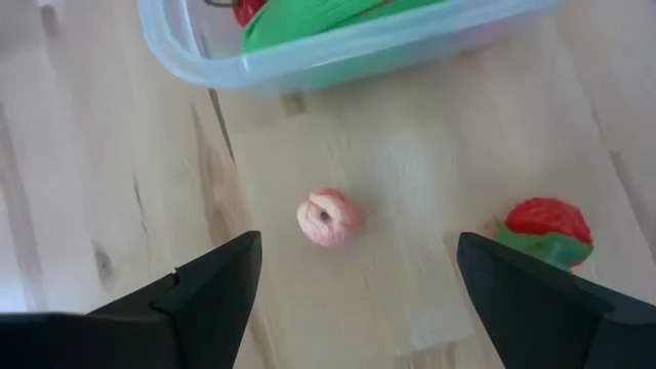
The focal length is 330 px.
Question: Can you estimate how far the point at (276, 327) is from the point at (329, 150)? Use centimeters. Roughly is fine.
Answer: approximately 11 centimeters

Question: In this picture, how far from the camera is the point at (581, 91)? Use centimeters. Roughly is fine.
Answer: approximately 18 centimeters

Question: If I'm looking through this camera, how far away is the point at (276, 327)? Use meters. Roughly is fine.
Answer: approximately 0.19 meters

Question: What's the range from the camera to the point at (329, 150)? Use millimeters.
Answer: approximately 195 millimeters

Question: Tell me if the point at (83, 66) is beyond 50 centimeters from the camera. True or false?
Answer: false

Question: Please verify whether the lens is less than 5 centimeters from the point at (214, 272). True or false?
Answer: false

